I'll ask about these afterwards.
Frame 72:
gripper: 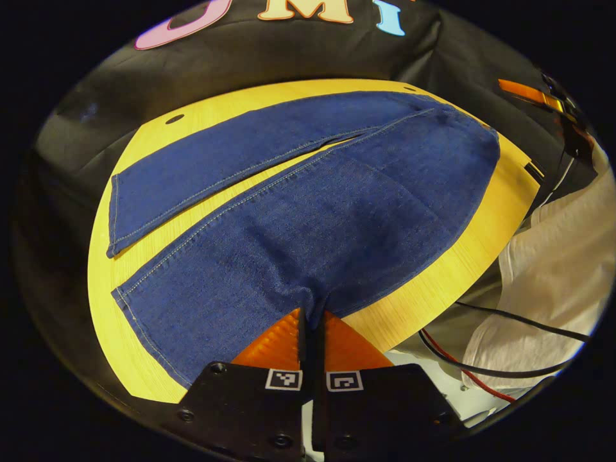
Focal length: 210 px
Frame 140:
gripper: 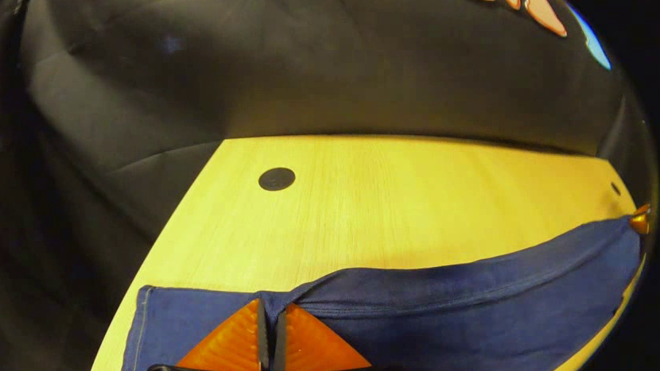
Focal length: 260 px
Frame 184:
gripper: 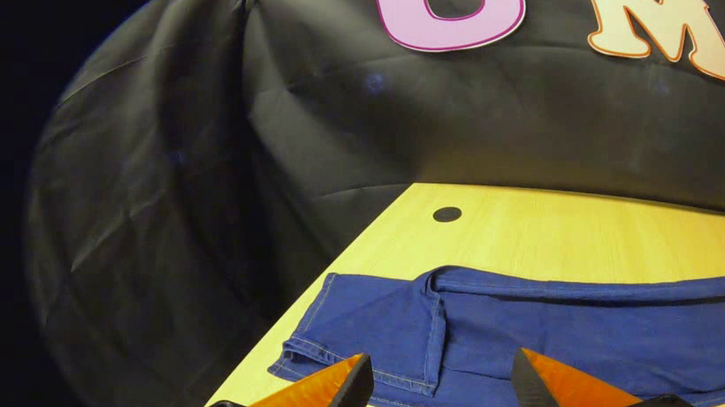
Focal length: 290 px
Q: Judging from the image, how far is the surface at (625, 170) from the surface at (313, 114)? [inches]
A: Around 27.3 inches, point to point.
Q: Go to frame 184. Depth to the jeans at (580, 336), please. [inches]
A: It's 7.2 inches away.
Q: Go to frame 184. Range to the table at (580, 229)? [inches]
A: About 13.4 inches.
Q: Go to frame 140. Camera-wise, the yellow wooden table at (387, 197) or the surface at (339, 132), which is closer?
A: Pretty sure it's the yellow wooden table at (387, 197).
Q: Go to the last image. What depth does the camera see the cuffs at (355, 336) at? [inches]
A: Maybe 11.2 inches.
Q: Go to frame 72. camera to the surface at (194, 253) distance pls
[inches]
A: Estimated at 6.6 inches.
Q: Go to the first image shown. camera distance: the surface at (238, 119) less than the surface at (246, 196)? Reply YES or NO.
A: NO
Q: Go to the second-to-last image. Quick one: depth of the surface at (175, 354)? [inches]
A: 5.3 inches, roughly.
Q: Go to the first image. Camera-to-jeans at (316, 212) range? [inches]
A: Estimated at 7.5 inches.
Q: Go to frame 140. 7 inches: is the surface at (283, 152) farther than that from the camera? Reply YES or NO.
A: YES
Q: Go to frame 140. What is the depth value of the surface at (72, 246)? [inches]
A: Close to 14.7 inches.
